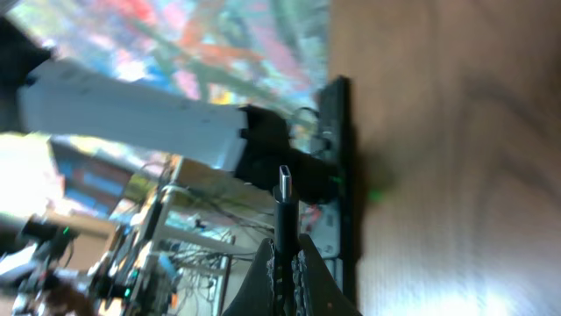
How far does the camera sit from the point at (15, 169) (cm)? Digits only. 241.4
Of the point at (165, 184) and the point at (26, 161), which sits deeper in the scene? point at (26, 161)
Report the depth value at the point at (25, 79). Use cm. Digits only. 23.1
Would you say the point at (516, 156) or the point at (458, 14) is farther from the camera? point at (458, 14)
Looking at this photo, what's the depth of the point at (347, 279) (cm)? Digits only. 32.2
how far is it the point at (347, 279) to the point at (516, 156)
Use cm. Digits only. 20.4
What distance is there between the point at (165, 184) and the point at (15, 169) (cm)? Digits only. 192.4
